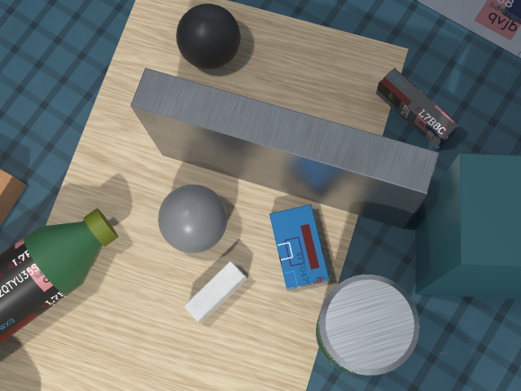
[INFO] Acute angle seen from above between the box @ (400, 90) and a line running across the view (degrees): 46
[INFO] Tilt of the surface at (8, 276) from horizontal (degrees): 3
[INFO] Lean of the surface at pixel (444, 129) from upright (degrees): 90
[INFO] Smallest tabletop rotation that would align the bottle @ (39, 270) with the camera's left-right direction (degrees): 36
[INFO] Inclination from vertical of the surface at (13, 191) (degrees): 0
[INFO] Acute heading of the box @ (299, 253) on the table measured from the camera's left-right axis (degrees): 77
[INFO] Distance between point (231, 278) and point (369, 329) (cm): 14.9
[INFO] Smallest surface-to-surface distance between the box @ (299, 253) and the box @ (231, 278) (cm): 3.0
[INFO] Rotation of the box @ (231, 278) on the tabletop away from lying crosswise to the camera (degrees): 44
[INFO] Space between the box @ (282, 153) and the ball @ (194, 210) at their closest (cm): 2.2
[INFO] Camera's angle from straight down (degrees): 14
